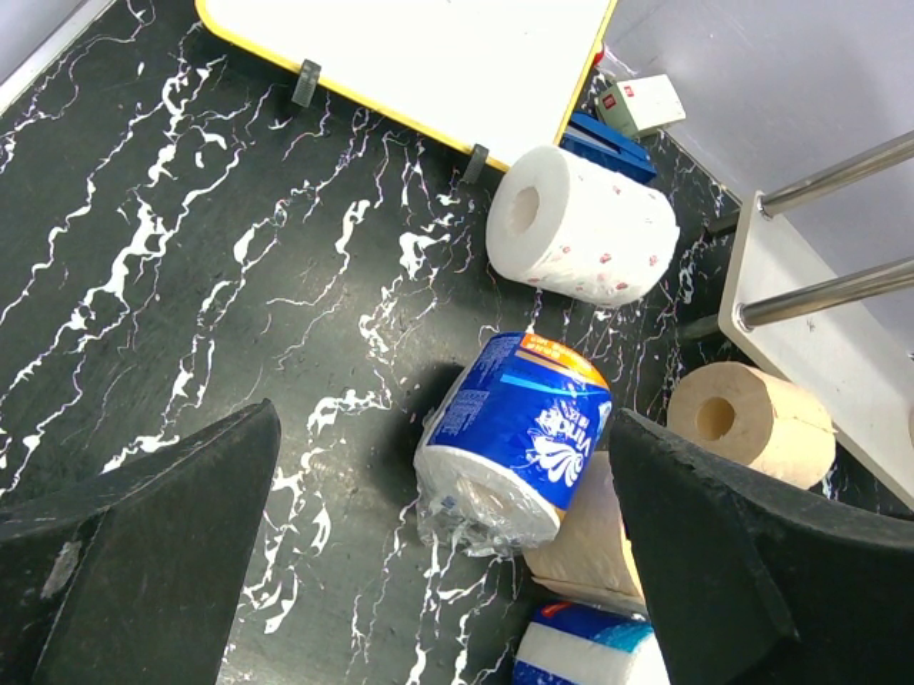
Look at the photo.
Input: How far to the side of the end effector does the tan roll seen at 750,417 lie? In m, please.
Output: right 0.26 meters
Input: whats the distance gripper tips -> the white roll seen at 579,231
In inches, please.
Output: approximately 12 inches
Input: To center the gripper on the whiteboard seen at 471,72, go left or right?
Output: right
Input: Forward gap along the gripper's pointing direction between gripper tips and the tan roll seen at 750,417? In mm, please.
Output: approximately 182 millimeters
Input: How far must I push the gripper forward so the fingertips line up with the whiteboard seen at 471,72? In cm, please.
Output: approximately 37 centimeters
